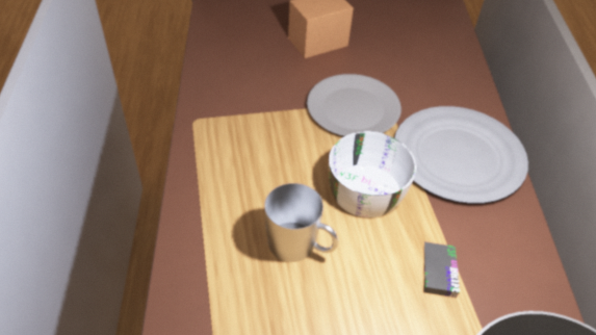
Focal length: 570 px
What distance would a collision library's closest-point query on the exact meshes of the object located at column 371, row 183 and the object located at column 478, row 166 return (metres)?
0.013 metres

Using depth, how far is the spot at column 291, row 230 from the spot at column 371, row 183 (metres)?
0.252 metres

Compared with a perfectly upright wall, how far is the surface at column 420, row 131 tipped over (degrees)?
74°

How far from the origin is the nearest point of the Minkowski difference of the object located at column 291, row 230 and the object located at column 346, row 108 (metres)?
0.221 metres

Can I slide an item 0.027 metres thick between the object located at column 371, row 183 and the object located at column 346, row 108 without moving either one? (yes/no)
Yes

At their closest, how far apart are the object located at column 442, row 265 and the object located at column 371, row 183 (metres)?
0.076 metres

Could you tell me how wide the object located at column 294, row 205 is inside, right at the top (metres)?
0.089 metres

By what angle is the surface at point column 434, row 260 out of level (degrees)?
10°

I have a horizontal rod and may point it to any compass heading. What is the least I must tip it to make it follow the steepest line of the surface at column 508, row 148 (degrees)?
12°

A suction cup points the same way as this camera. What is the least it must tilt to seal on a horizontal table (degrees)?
42°

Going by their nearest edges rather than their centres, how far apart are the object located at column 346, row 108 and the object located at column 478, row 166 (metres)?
0.011 metres

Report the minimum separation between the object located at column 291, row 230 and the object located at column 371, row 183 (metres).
0.061 metres

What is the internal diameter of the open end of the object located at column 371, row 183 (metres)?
0.144 metres

